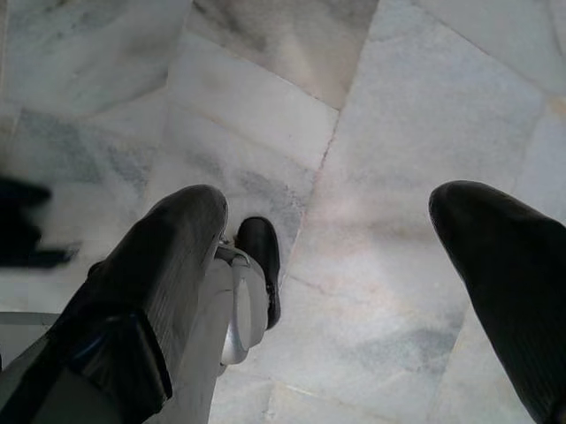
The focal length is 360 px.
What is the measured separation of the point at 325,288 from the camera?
64.3 centimetres

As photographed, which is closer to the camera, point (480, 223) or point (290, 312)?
point (480, 223)

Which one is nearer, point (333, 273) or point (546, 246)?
point (546, 246)

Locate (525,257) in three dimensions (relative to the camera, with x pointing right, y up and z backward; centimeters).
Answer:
(4.5, -0.9, -6.7)

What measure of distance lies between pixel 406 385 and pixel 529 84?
57.4 centimetres

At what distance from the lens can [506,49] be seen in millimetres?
617

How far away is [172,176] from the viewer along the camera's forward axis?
25.18 inches

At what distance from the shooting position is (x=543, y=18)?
61.3 cm

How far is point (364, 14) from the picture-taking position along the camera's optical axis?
62.0 cm

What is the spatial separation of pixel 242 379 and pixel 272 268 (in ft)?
0.755

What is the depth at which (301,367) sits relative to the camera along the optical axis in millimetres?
652

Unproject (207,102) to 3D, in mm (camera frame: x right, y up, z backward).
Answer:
(-134, 188, -631)

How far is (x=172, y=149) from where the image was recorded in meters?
0.637

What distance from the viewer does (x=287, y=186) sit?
63.5cm

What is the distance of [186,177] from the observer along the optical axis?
2.095 feet

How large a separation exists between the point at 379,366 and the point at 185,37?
681mm

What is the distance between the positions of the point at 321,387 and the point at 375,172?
40.1 cm

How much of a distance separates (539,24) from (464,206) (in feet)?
2.383

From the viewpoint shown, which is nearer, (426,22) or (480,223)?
(480,223)

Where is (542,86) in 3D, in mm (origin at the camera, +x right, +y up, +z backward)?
(446, 214, -618)

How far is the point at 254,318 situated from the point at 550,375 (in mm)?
280
